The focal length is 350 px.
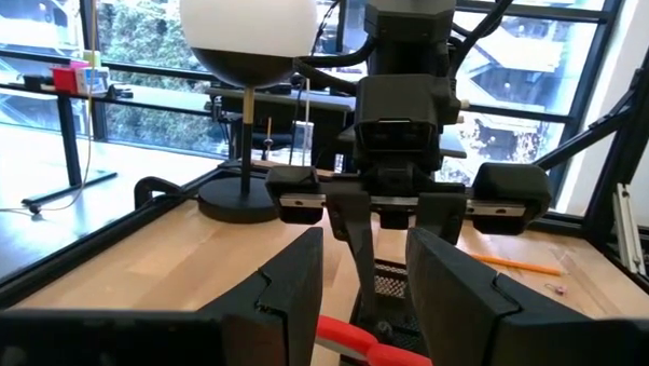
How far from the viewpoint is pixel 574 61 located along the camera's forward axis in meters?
2.730

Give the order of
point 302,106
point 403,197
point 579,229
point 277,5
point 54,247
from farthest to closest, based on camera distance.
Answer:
point 54,247
point 302,106
point 579,229
point 277,5
point 403,197

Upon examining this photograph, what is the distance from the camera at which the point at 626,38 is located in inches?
96.70

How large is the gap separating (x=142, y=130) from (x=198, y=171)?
79.9 cm

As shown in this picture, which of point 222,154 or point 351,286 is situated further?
point 222,154

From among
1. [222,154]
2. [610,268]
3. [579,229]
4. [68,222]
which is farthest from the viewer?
[222,154]

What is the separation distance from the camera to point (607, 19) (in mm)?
2580

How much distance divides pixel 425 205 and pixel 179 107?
1.971 metres

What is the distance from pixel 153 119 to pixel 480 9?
3.018 m

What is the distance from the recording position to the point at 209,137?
3.309m

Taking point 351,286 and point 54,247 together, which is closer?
point 351,286

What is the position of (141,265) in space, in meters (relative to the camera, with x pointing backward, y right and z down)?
(-0.410, -0.216, 0.097)

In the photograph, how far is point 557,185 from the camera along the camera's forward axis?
283.9cm

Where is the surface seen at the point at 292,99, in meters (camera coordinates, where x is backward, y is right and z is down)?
(-0.992, -0.091, -0.236)

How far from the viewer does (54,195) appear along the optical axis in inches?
91.12

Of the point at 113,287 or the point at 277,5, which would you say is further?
the point at 277,5

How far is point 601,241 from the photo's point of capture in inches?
23.33

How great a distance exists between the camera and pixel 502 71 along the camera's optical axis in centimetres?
287.1

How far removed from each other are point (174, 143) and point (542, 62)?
332.9 centimetres

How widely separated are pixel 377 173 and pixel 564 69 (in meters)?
3.278

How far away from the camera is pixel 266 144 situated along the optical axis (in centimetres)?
256.8

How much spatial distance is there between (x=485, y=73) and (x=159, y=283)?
122.82 inches

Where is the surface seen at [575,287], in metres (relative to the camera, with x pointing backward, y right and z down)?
(-0.459, 0.335, 0.140)
